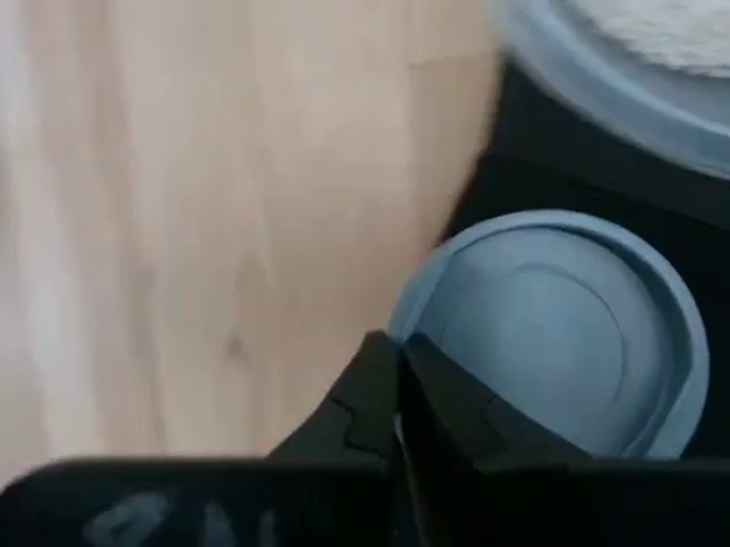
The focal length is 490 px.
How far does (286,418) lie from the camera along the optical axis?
6.62 inches

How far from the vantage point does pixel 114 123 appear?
0.17 meters

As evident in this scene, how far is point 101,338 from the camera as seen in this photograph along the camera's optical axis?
17.4 cm

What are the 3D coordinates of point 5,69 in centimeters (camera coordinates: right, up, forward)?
(-12.6, 7.2, 16.8)

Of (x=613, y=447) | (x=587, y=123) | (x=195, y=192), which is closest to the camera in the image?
(x=613, y=447)

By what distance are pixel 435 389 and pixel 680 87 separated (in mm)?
103

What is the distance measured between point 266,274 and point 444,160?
0.07 metres

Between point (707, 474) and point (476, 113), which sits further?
point (476, 113)

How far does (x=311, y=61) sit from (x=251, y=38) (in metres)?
0.02

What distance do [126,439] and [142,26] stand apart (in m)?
0.14

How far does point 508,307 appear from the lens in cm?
11.5

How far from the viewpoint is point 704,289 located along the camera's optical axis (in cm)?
13.4

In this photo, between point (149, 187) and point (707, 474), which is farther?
point (149, 187)

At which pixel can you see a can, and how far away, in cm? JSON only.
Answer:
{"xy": [552, 335], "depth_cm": 11.5}

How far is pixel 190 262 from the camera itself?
0.547 feet

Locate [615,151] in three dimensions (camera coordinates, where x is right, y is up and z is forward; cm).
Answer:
(6.7, 3.3, 13.3)

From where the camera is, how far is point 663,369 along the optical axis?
11.5 centimetres

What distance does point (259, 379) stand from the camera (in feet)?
0.55
